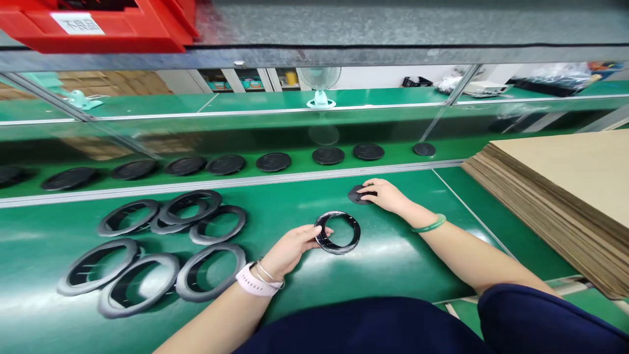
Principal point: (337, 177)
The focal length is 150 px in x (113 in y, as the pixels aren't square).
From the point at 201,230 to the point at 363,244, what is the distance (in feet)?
1.33

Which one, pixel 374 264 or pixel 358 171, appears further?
pixel 358 171

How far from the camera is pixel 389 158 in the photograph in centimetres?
58.0

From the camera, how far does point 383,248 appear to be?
0.35m

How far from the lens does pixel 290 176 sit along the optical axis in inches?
18.00

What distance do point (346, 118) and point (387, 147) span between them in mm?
607

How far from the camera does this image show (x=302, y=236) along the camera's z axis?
0.978 ft

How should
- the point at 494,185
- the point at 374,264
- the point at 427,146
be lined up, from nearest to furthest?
the point at 374,264
the point at 494,185
the point at 427,146

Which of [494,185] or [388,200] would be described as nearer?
[388,200]

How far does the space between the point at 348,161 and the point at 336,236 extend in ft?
1.07

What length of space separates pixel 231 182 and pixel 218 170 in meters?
0.15

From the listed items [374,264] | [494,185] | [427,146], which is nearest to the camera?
[374,264]

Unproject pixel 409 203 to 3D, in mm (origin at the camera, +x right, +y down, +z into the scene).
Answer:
(168, 82, 358)

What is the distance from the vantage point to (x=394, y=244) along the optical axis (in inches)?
13.96

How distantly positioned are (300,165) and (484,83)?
1.41 metres

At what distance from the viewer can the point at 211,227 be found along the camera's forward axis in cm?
39.2

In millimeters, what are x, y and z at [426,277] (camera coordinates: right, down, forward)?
(180, 268, 309)

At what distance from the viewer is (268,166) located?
0.52 meters

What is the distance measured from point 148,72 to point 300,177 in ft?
6.32

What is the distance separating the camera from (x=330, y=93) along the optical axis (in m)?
1.88

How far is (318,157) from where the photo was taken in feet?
1.79

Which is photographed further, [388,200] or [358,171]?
[358,171]

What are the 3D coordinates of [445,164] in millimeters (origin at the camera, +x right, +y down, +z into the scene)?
(400, -60, 566)
